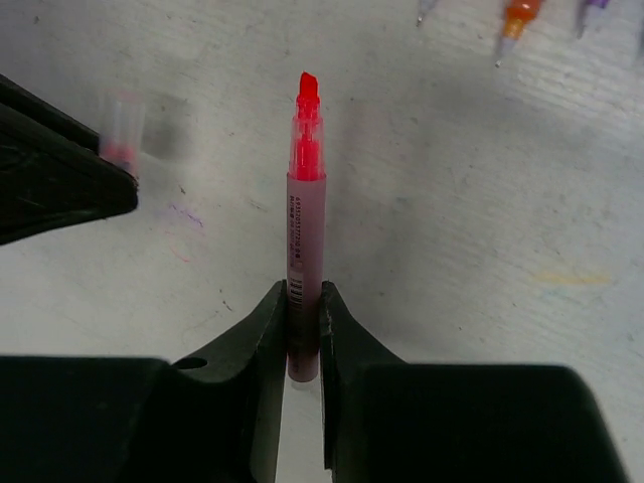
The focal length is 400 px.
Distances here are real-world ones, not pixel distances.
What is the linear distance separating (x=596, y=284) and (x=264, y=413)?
119 mm

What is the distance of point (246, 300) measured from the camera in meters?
0.182

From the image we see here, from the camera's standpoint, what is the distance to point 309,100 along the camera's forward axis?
0.317 feet

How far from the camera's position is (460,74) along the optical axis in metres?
0.125

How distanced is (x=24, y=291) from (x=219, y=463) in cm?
23.8

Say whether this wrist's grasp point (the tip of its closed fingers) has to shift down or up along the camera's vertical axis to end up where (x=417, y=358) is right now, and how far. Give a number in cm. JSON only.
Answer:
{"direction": "down", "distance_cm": 3.0}

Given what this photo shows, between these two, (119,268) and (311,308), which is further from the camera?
(119,268)

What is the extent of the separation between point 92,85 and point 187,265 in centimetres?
8.8

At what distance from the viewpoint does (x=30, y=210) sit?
0.393 feet

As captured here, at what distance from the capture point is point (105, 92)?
0.552 feet

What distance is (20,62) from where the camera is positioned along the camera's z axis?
6.96 inches

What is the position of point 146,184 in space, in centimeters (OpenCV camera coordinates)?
(-8.0, -2.8, 17.8)

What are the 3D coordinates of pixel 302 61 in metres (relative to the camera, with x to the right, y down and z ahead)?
(-0.007, -0.066, 0.138)

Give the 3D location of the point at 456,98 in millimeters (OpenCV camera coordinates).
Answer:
(43, -48, 127)

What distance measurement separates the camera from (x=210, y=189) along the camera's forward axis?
0.168 metres

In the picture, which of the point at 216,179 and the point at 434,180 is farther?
the point at 216,179

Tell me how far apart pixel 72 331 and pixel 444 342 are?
21.0 cm

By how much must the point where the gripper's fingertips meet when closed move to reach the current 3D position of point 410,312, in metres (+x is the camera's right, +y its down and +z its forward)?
(0.041, 0.009, 0.008)

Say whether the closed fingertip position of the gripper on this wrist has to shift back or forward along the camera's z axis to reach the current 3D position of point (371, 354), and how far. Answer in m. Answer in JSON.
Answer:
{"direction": "back", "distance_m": 0.067}

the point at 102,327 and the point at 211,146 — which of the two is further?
the point at 102,327

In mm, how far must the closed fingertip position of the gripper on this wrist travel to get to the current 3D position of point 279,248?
27

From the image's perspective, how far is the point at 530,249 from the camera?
13.6 centimetres

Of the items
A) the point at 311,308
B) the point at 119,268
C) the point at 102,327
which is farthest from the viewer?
the point at 102,327

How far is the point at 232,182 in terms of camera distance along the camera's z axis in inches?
6.43

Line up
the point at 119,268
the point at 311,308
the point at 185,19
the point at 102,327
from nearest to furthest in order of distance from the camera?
1. the point at 311,308
2. the point at 185,19
3. the point at 119,268
4. the point at 102,327

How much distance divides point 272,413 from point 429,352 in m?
0.087

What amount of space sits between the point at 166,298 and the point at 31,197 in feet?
0.295
